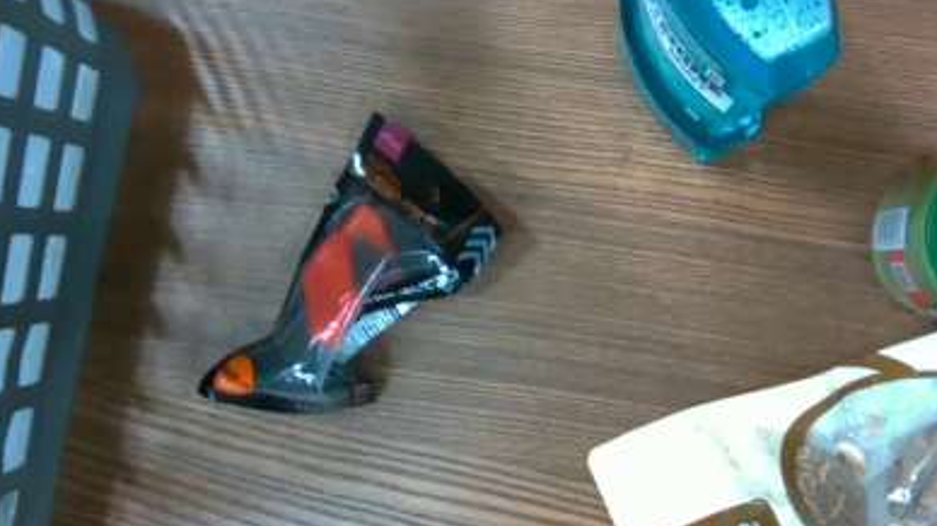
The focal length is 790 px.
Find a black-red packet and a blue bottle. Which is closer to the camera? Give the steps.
Black-red packet: pixel (406, 235), depth ≈ 32.7 cm
Blue bottle: pixel (728, 15), depth ≈ 19.6 cm
Comparison: 19.6 < 32.7
Closer: blue bottle
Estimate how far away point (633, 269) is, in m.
0.336
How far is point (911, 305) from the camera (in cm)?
30.7
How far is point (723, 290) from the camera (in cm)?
33.3
